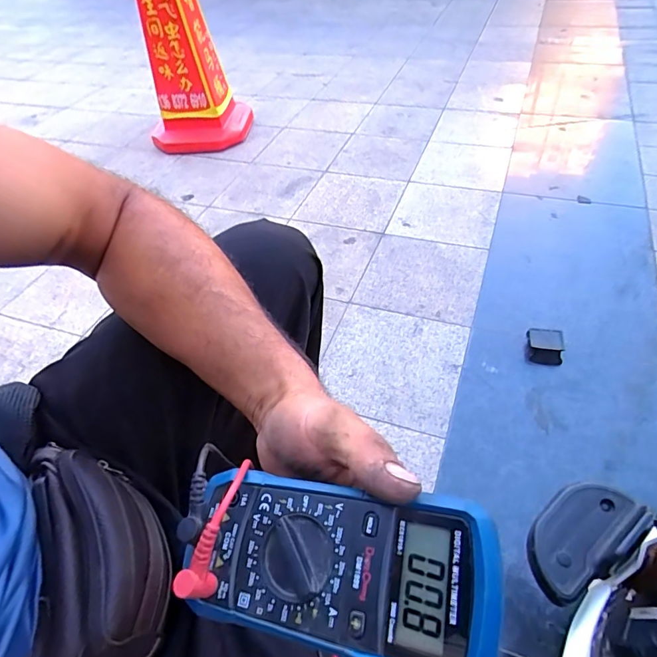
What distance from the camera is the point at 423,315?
105.4 centimetres

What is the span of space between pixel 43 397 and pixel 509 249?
1.141m

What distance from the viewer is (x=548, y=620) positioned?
61.0 centimetres

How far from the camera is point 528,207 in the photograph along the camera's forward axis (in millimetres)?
1337

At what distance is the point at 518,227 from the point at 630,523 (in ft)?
3.153

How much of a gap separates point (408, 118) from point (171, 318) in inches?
70.68

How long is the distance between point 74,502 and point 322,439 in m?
0.228

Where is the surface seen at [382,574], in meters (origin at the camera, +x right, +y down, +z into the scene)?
(0.022, 0.102, 0.177)

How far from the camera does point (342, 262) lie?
48.28 inches

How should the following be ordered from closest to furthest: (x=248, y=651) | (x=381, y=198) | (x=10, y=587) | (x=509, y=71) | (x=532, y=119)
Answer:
(x=10, y=587)
(x=248, y=651)
(x=381, y=198)
(x=532, y=119)
(x=509, y=71)

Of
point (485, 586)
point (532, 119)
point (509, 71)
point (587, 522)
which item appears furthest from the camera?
point (509, 71)

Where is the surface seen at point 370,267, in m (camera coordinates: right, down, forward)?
(0.114, -0.166, 1.186)

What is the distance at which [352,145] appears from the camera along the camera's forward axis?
5.472ft

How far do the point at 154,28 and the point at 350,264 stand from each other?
1069 millimetres

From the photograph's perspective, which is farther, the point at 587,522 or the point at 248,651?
the point at 587,522

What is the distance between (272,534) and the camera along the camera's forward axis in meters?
0.199

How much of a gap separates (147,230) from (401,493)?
26.8 cm

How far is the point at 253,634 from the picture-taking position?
34.8 cm

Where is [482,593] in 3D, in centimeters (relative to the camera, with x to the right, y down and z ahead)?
(6.0, 10.2, 16.4)

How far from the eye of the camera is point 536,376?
0.897m

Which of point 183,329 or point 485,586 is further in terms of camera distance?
point 183,329

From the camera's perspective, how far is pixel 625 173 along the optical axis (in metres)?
1.408

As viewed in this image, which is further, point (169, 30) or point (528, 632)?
point (169, 30)
